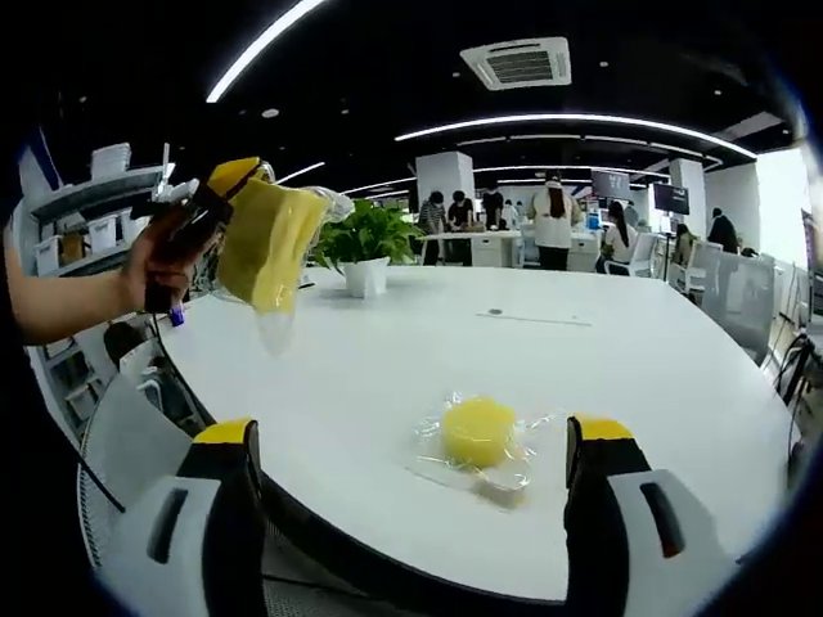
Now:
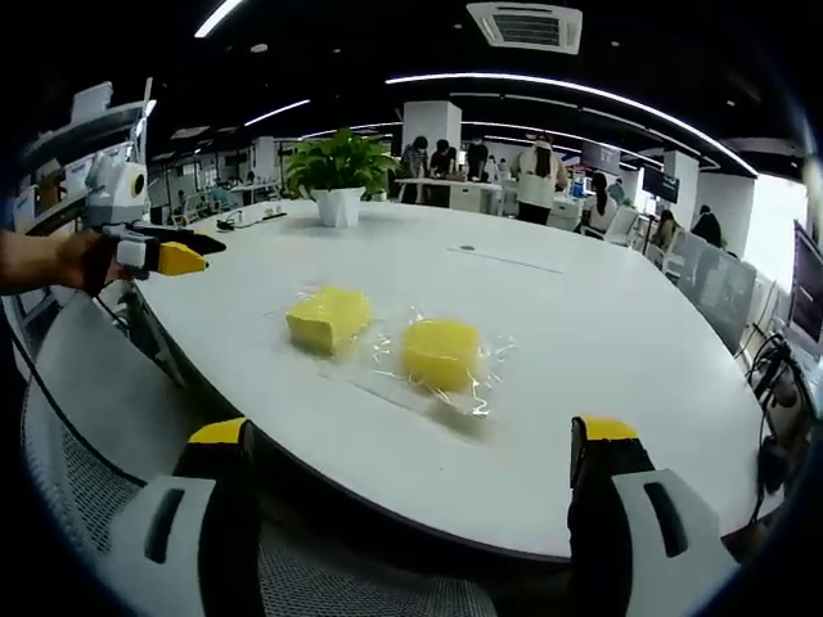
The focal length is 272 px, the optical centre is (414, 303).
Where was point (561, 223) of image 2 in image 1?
[582, 260]
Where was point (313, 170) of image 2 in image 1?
[337, 243]
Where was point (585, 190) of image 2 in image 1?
[601, 222]
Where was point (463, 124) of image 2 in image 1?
[475, 172]
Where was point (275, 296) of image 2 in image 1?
[314, 378]
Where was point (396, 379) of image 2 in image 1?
[440, 463]
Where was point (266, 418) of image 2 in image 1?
[318, 502]
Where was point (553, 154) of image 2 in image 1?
[565, 192]
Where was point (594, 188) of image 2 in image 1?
[612, 219]
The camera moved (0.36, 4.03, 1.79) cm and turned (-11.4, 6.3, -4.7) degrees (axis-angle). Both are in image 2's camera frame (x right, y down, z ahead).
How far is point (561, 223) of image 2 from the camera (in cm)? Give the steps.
Match in image 1: (582, 260)
Lens distortion: too large to triangulate
Estimated depth: about 271.8 cm
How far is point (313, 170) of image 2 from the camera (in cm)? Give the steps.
Match in image 1: (337, 243)
Lens distortion: too large to triangulate
Estimated depth: about 72.9 cm
